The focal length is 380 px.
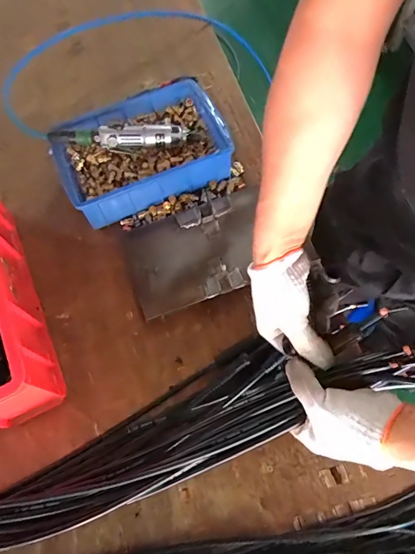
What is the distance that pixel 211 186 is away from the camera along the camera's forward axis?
27.64 inches

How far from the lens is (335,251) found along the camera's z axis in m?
0.612

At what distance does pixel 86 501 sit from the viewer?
471 millimetres

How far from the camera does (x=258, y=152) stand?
2.432 ft

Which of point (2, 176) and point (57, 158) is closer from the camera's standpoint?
point (57, 158)

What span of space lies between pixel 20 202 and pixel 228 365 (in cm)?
50.3

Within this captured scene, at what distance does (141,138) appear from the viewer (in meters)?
0.682

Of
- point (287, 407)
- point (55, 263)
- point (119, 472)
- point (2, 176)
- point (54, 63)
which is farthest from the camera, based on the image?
point (54, 63)

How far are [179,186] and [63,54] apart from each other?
1.582 feet

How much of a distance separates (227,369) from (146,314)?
0.159 meters

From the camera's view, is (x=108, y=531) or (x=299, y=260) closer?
(x=299, y=260)

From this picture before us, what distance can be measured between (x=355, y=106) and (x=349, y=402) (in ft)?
0.958

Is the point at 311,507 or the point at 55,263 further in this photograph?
the point at 55,263

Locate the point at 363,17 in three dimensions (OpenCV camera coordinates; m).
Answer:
(0.129, -0.215, 0.316)

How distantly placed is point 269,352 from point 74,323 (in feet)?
1.029

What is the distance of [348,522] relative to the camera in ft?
1.564

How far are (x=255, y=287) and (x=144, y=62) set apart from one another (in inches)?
27.01

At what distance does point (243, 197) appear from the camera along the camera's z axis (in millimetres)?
682

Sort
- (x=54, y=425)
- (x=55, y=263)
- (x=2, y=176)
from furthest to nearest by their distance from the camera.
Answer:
1. (x=2, y=176)
2. (x=55, y=263)
3. (x=54, y=425)

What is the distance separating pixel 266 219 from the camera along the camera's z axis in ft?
1.363

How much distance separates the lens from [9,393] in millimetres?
441

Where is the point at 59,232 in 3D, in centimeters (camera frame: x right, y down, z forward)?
(-27.1, -8.1, 69.7)

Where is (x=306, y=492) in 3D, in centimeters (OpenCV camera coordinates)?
(12.9, 28.3, 49.9)
